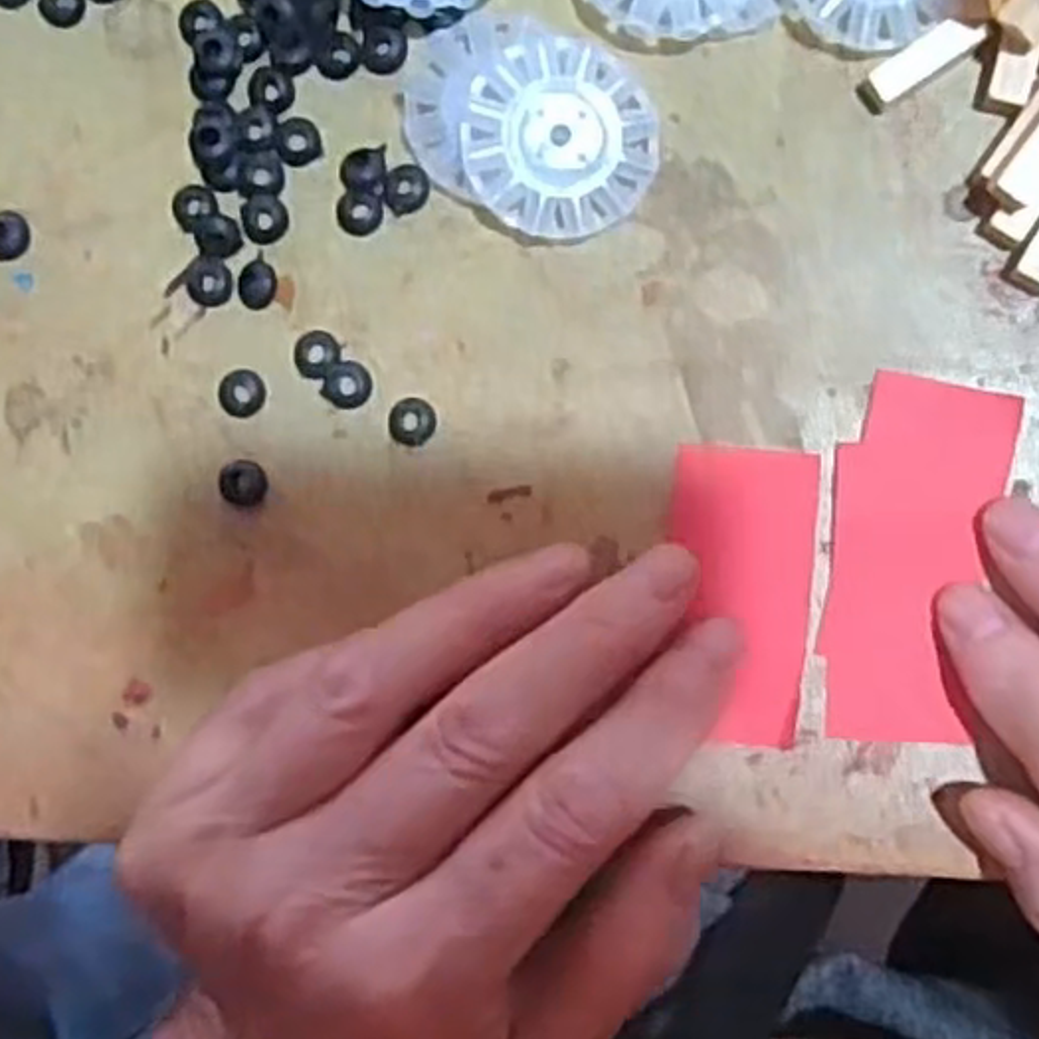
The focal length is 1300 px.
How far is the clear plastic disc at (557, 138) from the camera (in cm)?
26.4
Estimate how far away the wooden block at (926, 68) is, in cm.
26.3
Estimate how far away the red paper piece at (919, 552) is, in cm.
26.2
